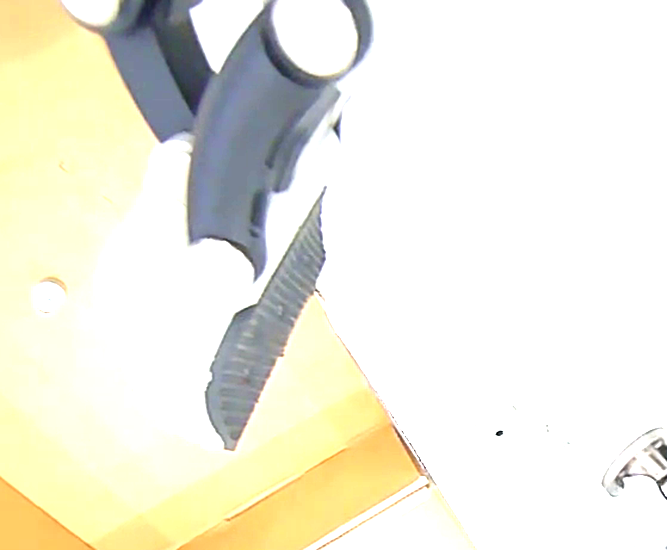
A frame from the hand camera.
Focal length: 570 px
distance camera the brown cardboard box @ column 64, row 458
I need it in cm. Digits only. 36.8
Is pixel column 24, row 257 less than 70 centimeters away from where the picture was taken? yes
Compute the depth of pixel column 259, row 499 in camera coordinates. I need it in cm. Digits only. 40.2
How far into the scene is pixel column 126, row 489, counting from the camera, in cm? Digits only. 38.1
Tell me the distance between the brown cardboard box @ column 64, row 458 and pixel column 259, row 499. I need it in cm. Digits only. 11.6
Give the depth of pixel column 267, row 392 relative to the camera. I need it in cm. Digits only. 38.0
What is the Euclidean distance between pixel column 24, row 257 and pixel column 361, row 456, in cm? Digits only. 21.1
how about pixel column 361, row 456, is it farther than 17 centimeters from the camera yes
